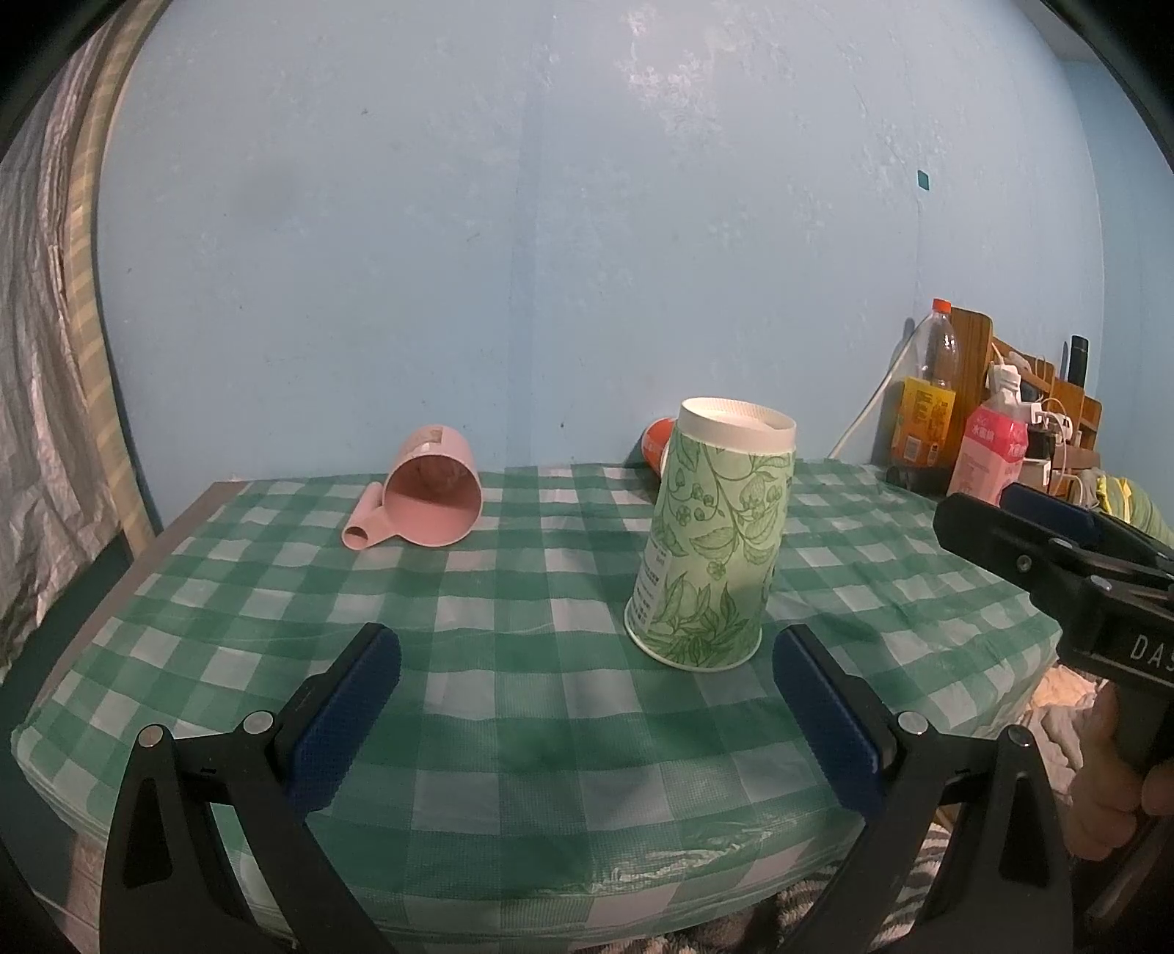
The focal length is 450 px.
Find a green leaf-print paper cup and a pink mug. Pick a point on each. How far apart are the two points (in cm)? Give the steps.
Green leaf-print paper cup: pixel (703, 581), depth ≈ 21.0 cm
Pink mug: pixel (430, 494), depth ≈ 37.7 cm
Offset in the image plane ≈ 19.6 cm
Depth offset = 37.7 − 21.0 = 16.7 cm
Straight-line distance = √(offset in the image plane² + depth offset²) = √(19.6² + 16.7²) = 25.7 cm
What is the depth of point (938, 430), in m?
0.48
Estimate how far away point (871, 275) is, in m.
0.46
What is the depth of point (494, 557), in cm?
31.6
